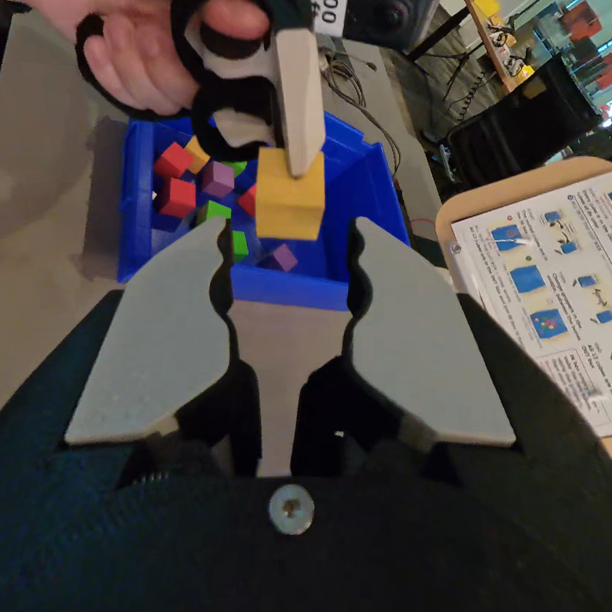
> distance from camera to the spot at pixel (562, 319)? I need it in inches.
18.8 inches.
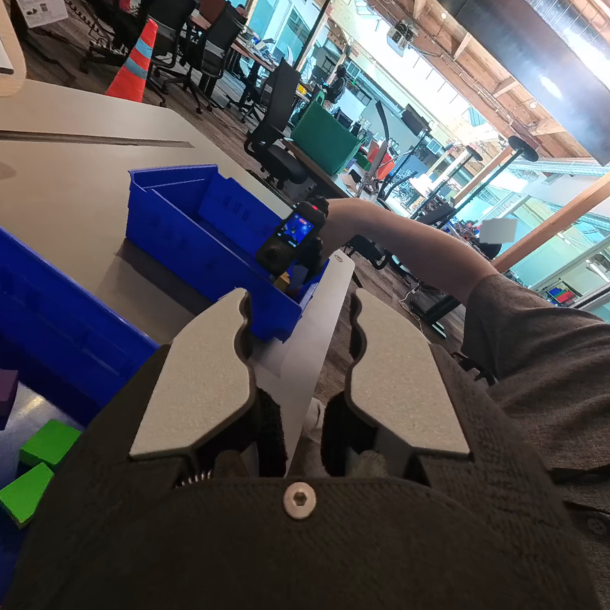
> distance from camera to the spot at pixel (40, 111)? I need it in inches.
19.0 inches.
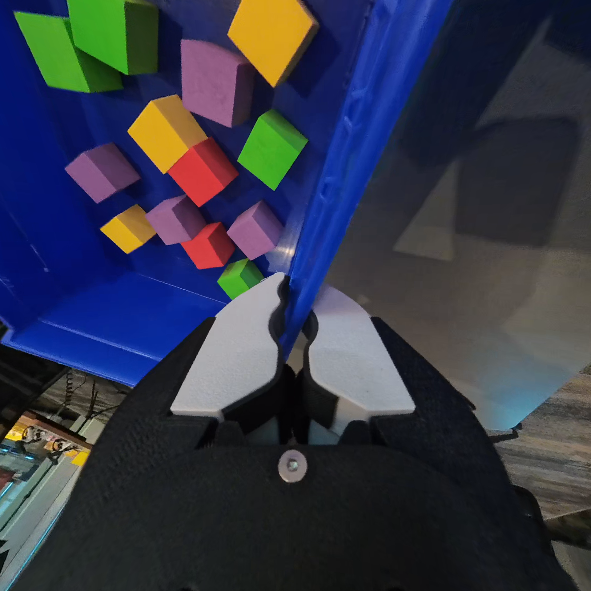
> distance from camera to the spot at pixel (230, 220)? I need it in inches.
7.2 inches.
